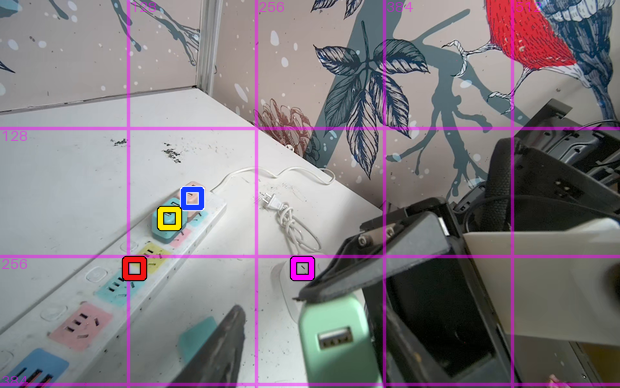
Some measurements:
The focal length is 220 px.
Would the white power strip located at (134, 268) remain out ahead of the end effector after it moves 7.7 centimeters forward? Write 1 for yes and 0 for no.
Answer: 1
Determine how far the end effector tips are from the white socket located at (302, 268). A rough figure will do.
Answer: Approx. 28 centimeters.
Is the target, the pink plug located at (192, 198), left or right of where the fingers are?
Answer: Left.
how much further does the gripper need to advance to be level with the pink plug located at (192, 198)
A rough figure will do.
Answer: Approx. 22 centimeters.
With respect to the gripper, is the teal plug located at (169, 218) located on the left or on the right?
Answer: Left.
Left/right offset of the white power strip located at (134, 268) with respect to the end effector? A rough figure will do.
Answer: Left by 21 centimeters.
